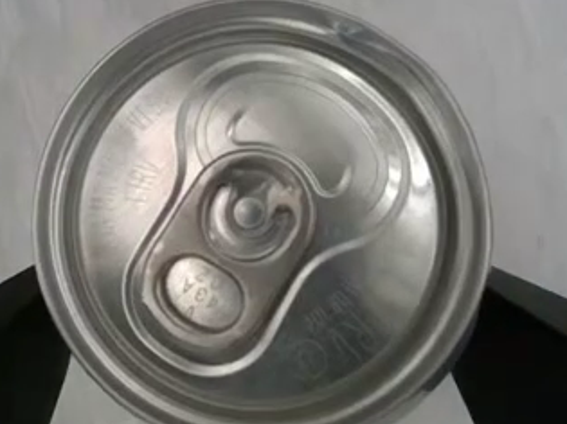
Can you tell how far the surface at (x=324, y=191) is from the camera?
8.1 cm
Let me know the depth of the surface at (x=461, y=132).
8.4 cm
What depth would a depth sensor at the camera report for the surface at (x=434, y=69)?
19.9 cm
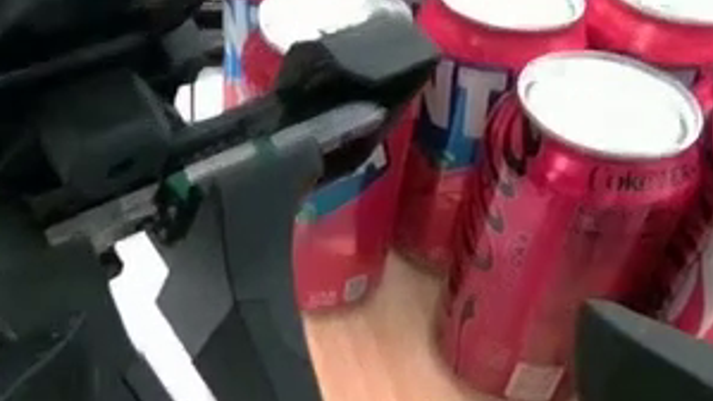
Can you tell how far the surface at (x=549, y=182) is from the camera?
23.6 cm
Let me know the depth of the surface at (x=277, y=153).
16.3 cm
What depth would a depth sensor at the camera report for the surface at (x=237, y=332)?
15.9 cm
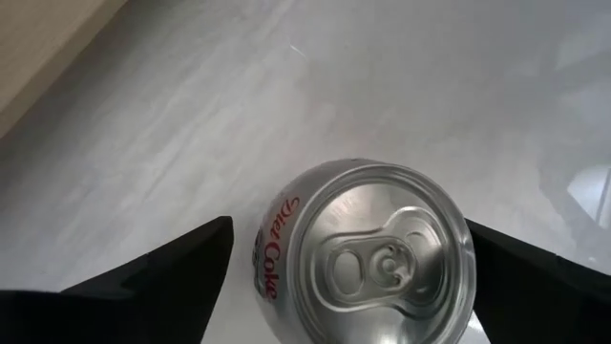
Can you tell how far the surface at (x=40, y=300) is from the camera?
4.0 cm
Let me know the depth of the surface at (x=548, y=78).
29.0 cm
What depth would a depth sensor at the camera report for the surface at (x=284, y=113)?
21.4 cm
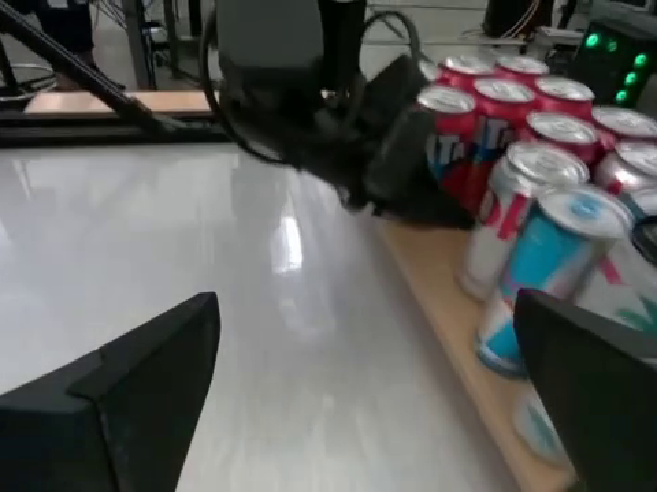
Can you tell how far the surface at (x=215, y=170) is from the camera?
58.2 cm
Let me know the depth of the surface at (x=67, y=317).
38.2 cm
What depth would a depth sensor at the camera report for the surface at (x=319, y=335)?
38.8 cm
